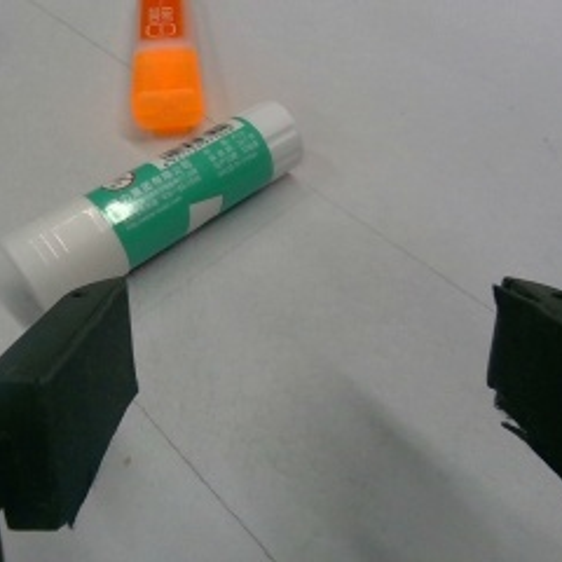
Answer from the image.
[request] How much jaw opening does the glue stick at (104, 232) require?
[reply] Approximately 2.3 cm.
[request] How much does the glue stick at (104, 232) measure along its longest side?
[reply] Around 9.3 cm long.
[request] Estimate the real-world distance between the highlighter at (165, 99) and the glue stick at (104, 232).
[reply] About 6.8 cm apart.
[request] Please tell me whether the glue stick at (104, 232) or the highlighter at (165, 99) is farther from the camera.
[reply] It's the highlighter.
